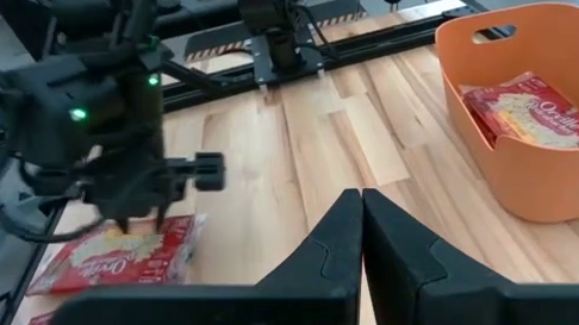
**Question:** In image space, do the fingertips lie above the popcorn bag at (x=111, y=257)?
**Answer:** Yes

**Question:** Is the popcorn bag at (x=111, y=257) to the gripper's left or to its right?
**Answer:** Left

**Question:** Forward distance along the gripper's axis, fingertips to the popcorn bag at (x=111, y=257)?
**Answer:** 0.261 metres

